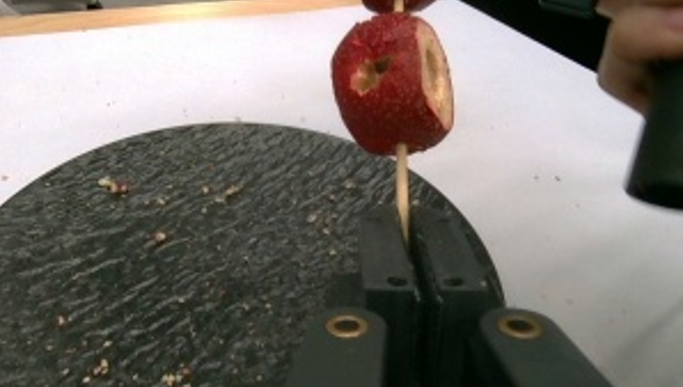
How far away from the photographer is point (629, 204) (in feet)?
0.995

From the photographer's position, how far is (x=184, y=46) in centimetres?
39.5

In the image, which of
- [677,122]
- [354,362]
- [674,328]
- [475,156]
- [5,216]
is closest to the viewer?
[354,362]

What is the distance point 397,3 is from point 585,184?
24.4 cm

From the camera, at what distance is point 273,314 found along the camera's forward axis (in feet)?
0.646

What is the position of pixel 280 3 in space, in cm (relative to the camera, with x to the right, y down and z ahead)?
(-6.1, -19.1, 51.3)

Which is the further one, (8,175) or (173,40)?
(173,40)

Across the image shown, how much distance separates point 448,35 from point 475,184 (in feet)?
0.802

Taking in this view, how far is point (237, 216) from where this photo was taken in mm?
238

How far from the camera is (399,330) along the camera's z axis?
0.078m

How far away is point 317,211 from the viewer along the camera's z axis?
0.246 metres

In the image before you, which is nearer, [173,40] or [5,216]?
[5,216]

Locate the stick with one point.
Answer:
(399, 182)

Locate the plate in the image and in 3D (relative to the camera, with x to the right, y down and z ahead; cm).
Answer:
[99, 289], at (-9.4, 3.7, 19.3)

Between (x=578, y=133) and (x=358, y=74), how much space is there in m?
0.319

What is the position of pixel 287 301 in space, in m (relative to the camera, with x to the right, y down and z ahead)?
(-0.022, 0.044, 0.203)

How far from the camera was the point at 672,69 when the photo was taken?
0.124 metres

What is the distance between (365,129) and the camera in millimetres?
105
